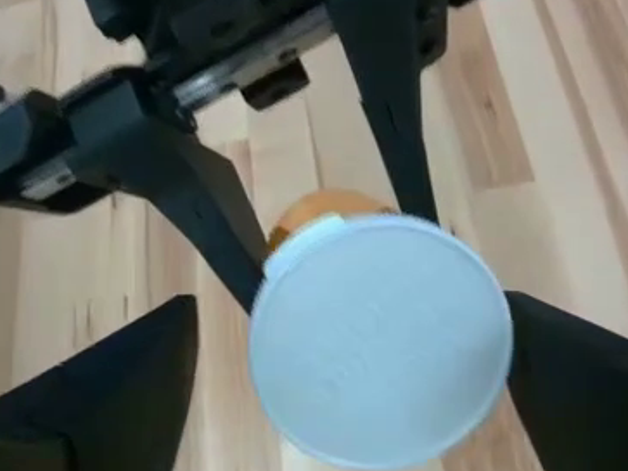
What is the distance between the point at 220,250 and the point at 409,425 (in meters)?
0.075

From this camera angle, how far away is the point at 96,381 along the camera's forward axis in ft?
0.227

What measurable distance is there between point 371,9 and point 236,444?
26.6 centimetres

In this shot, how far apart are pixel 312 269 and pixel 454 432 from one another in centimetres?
3.7

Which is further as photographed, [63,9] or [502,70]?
[63,9]

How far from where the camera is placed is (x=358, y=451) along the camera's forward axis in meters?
0.095

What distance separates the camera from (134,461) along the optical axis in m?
0.075

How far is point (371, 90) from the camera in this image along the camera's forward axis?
0.142 meters

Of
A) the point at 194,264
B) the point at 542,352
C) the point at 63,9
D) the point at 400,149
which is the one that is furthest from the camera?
the point at 63,9

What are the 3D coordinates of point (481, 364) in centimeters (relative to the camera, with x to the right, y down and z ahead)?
(2.8, 2.1, 9.4)

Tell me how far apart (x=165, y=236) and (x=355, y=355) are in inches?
12.09

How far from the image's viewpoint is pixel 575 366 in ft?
0.268

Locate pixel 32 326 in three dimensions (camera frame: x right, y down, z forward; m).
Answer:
(-0.191, 0.061, 0.372)

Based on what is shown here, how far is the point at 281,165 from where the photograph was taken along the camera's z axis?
1.257 feet

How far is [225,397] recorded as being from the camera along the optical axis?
337 mm

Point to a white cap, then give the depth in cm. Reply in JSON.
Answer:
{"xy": [379, 340], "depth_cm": 9.2}

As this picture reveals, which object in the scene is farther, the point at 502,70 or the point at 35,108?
the point at 502,70

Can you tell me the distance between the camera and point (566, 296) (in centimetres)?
32.5
